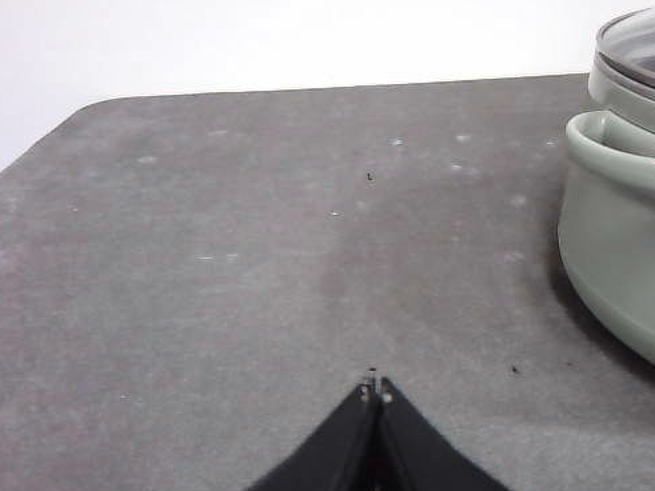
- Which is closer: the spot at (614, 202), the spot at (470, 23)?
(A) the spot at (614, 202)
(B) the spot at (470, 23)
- A
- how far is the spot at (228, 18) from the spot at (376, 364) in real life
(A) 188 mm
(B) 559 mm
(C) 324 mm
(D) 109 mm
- B
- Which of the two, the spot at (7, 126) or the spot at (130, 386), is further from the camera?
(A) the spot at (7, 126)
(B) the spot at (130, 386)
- A
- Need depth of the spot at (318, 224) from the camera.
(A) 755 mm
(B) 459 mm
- B
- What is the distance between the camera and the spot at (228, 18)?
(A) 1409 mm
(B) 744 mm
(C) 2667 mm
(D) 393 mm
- B
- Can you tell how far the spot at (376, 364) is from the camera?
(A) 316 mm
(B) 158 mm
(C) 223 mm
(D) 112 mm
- A
